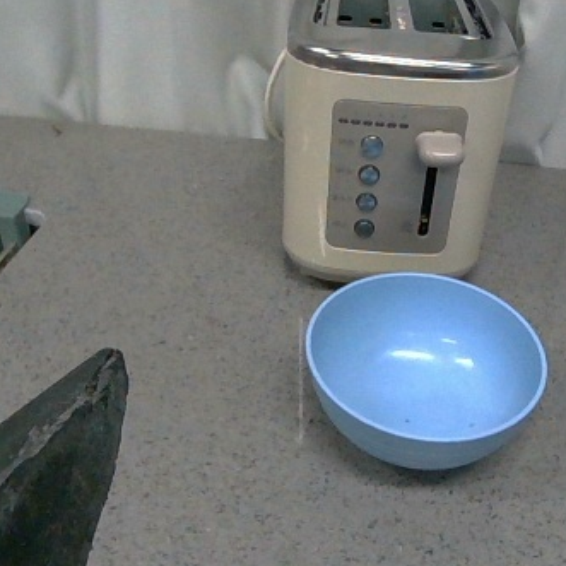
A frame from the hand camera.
> Would the gripper, opening to 10 in, be wide enough for the blue bowl seen at [426, 363]?
(A) No (B) Yes
B
> To sit in the horizontal centre of the image, should the blue bowl seen at [426, 363] move right or left?
(A) right (B) left
B
